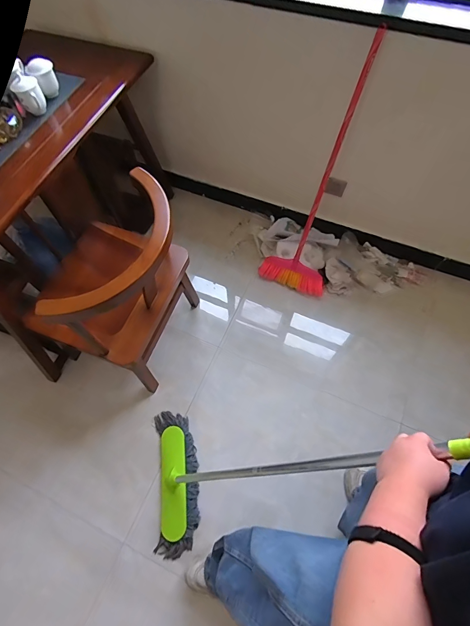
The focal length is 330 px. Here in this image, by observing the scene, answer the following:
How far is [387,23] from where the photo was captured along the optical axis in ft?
2.868

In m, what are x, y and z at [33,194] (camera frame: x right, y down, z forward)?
(-0.616, -0.364, 0.979)

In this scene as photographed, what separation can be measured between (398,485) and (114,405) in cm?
113.4

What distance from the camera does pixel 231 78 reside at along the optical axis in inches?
48.12

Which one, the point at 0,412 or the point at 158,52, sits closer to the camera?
the point at 158,52

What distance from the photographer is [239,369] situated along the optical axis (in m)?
1.366

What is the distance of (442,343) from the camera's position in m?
1.391

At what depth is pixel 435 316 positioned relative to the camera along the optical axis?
144.5cm

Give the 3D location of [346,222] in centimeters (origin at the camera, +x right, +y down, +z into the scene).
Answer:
(50.9, -41.7, 152.5)

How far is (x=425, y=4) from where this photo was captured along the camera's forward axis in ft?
2.983

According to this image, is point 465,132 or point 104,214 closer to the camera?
point 465,132

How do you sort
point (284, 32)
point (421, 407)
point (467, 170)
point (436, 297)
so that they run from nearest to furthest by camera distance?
point (284, 32)
point (467, 170)
point (421, 407)
point (436, 297)

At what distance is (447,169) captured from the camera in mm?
1172

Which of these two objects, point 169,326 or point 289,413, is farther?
point 169,326

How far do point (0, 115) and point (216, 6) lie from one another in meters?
0.762

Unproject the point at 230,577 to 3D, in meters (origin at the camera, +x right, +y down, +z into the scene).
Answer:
(-0.012, 0.652, 0.816)

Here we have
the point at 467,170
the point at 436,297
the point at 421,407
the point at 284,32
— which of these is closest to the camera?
the point at 284,32

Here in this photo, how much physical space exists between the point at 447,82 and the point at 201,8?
2.555 ft

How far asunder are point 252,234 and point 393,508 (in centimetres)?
137.0

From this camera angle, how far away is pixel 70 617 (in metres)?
1.018

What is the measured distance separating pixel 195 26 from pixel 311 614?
1546 millimetres

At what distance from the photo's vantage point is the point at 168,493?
3.706 feet

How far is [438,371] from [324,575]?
1.056 meters
